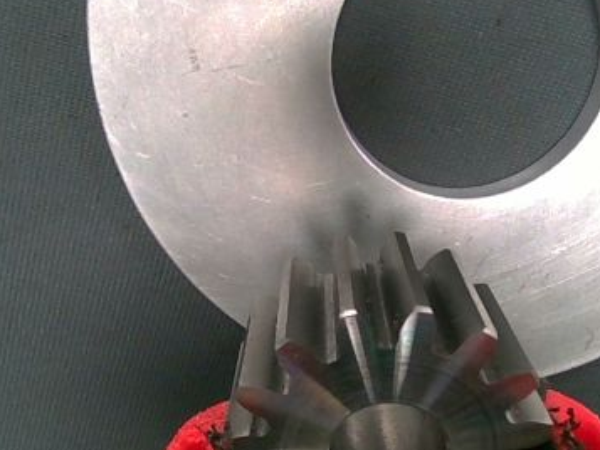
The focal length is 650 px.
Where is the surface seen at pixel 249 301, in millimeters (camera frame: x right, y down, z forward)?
(-10, 16, 131)

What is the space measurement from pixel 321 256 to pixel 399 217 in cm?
1.7

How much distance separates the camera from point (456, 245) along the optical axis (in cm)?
12.6

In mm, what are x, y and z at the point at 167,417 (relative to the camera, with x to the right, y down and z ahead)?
(-31, 45, 151)

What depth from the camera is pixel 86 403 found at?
0.494 feet

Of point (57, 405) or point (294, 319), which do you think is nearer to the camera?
point (294, 319)

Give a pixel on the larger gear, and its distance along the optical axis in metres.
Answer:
(389, 425), 0.081 metres

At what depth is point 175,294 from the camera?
5.49 inches

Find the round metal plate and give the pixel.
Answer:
(232, 163)

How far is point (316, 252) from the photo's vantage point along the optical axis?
0.127m

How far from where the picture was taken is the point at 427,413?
0.264ft

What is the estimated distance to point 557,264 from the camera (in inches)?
4.96

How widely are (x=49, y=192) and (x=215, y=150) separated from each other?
38 mm

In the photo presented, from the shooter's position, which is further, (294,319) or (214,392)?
(214,392)

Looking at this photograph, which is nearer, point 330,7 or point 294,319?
point 294,319

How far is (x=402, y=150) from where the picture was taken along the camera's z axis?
0.126 meters

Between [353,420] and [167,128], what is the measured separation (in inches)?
2.54

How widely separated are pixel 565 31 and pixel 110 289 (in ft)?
0.344

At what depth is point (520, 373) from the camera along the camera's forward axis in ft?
0.257
